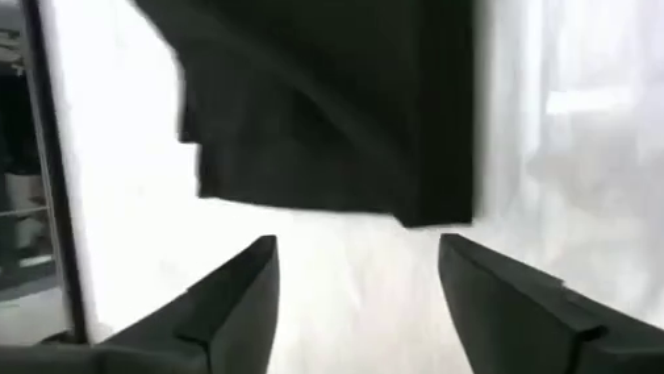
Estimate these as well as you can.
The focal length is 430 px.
The spot at (470,134) lies at roughly 17.9 cm from the camera.
The distance from the camera to the spot at (162,30) is 30.5 cm.
The spot at (162,30) lies at a distance from the spot at (300,100) of about 14.3 cm.
The z-distance from the camera to the spot at (506,285) is 7.6 cm.
From where the picture was taken, the spot at (134,170) is about 37.2 cm away.
